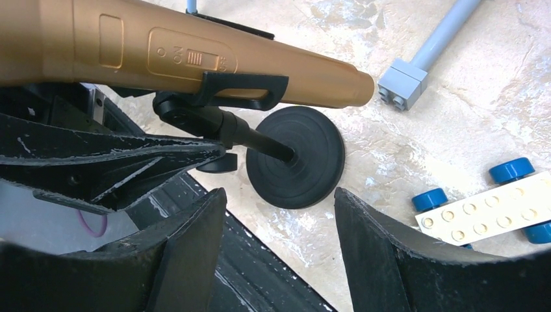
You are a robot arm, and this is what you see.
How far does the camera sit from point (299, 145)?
It's 30.6 cm away.
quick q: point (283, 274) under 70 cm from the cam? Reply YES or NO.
YES
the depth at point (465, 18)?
Point (465, 18) sits about 24.8 cm away.
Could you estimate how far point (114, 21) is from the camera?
About 9.6 cm.
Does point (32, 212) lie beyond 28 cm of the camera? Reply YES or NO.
YES
